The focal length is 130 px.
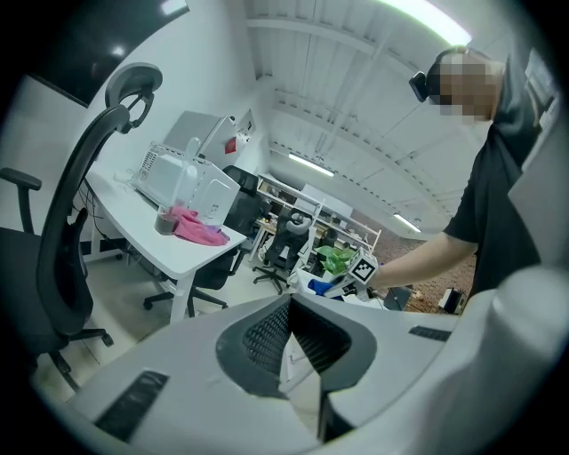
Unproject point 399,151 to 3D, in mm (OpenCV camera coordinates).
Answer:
(1998, -1306, 1763)

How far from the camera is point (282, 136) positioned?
3.100 m

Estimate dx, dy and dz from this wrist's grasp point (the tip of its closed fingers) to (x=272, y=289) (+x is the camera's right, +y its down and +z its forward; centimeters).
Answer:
(-21.8, 89.8, 174.2)

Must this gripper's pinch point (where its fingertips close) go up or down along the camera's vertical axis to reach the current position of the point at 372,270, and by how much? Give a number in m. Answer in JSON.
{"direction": "down", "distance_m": 0.078}

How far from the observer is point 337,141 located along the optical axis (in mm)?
2442

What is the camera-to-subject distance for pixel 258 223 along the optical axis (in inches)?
112.69

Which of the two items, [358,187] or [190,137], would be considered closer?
[190,137]

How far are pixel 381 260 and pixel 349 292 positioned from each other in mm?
5745

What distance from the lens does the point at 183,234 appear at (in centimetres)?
34.7

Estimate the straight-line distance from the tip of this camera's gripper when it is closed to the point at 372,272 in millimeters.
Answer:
339

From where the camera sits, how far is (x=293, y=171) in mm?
4480

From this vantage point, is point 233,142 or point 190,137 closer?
point 190,137

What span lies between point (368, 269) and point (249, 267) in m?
2.140

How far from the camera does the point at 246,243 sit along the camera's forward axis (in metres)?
0.855

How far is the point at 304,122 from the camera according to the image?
2.289m

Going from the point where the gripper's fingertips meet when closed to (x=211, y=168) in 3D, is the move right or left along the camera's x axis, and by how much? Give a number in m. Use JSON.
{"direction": "left", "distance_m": 0.282}

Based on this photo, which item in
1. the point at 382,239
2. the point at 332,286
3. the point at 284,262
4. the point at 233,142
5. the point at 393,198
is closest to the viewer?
the point at 332,286

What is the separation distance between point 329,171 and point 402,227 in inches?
152.58

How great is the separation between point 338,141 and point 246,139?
1.835m

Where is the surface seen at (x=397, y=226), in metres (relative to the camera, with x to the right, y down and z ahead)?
(4.239, 0.043, 4.238)

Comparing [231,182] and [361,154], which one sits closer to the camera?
[231,182]

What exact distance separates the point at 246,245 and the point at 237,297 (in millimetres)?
909

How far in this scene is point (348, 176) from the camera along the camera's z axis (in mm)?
3507

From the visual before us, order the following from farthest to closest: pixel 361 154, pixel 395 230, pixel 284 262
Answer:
pixel 395 230 > pixel 361 154 > pixel 284 262

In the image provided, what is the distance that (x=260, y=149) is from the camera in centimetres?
311.9

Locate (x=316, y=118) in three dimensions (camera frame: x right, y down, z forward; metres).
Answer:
(0.536, -1.954, 2.035)

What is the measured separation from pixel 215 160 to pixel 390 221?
18.014 feet
